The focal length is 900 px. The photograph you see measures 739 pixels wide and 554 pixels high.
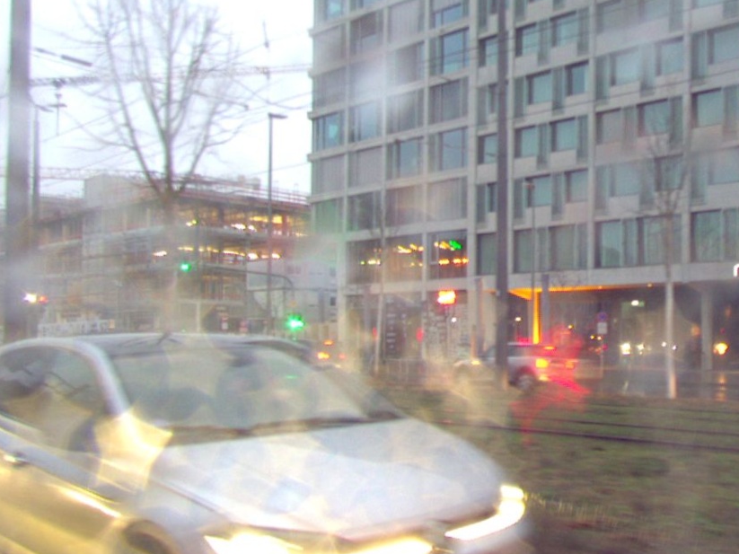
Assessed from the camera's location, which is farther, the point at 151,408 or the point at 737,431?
the point at 737,431

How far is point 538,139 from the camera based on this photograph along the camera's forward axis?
48987 millimetres

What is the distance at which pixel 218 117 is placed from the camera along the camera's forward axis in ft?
38.8

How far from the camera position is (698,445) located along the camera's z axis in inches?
392

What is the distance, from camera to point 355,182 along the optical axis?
213 feet

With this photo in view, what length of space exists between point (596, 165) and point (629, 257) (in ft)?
17.0

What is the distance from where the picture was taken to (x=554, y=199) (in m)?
47.9

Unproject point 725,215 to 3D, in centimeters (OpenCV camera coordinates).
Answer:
(1647, -282, 3957)

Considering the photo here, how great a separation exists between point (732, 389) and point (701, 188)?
11.7 m

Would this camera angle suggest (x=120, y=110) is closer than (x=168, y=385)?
No

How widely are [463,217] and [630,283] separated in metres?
15.0

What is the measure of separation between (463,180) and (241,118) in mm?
45079

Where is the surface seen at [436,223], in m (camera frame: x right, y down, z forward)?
(4.45, -3.36, 57.93)

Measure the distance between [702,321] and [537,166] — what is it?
499 inches

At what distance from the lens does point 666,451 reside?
31.7ft

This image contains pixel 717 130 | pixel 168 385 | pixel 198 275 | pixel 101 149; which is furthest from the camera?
pixel 717 130

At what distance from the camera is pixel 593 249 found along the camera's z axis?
4532 centimetres

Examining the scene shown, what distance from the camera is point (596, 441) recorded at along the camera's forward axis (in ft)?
35.3

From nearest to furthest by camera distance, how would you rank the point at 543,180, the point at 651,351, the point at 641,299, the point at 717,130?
the point at 717,130 < the point at 641,299 < the point at 543,180 < the point at 651,351

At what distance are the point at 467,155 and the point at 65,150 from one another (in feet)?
142

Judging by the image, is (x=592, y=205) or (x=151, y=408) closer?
(x=151, y=408)

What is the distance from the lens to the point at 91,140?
1121 centimetres

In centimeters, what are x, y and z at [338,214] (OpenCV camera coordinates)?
(-200, -440, 6619)
